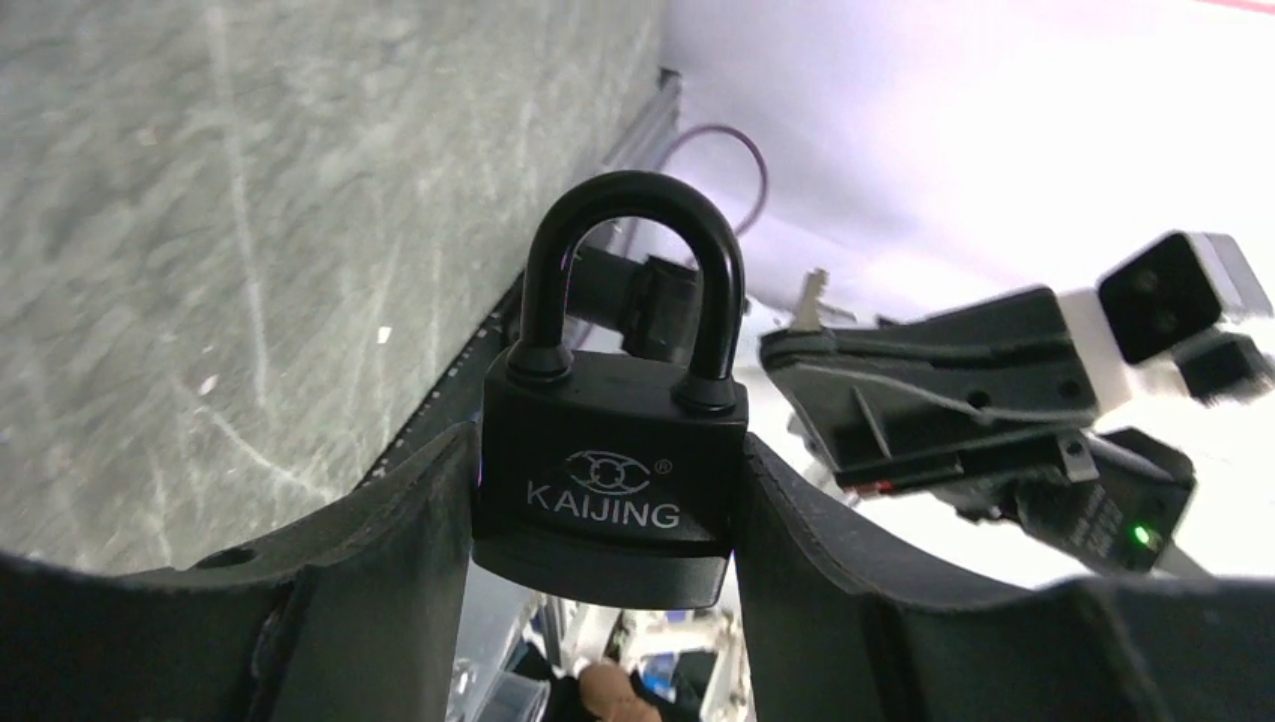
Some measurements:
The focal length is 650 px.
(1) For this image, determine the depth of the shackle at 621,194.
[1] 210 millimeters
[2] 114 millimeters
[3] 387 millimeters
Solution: [2] 114 millimeters
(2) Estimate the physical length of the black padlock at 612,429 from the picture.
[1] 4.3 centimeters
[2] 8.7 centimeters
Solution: [2] 8.7 centimeters
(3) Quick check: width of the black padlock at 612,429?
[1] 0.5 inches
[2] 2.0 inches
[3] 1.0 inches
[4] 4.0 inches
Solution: [2] 2.0 inches
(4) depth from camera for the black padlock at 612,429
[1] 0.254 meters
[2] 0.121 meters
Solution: [2] 0.121 meters
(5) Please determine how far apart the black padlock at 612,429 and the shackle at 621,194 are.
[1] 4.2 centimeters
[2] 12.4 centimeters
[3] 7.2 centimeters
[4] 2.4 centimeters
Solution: [1] 4.2 centimeters
